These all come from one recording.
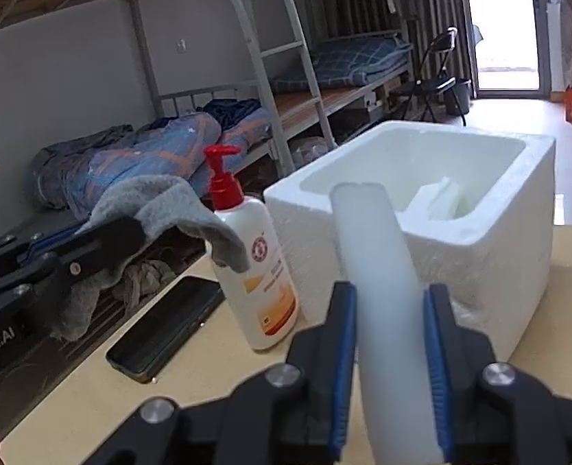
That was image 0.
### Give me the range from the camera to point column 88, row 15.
about 2.09 m

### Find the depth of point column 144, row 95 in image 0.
about 2.52 m

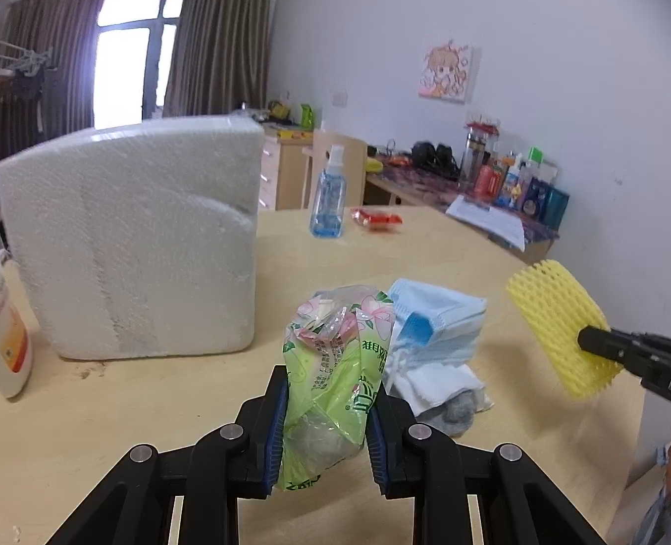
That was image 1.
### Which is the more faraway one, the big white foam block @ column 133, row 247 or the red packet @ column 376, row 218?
the red packet

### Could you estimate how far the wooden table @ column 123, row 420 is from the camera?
about 0.14 m

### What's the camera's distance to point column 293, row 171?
about 1.61 m

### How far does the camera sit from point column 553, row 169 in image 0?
about 0.29 m

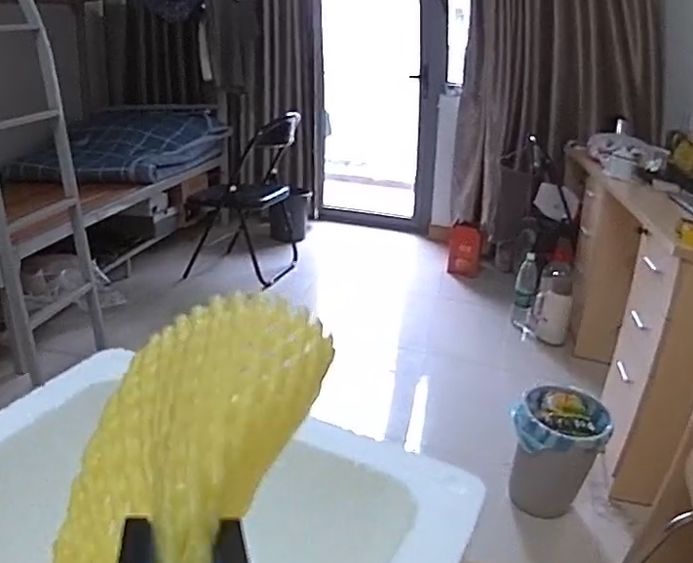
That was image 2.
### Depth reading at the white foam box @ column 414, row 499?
about 0.19 m

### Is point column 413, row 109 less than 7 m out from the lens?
yes

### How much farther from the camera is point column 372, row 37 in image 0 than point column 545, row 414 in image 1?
3.10 m

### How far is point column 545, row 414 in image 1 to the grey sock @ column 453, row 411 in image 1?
about 0.11 m

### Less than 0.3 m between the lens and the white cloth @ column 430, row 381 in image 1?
yes

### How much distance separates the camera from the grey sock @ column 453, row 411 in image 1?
about 0.18 m

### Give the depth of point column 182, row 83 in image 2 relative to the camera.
about 3.48 m

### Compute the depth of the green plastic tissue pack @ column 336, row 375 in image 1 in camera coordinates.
about 0.09 m

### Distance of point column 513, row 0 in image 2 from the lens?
about 2.94 m

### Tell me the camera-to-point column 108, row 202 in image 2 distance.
about 2.37 m

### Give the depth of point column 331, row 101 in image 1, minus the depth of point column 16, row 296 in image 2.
0.48 m

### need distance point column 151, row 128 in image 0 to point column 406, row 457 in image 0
about 2.43 m

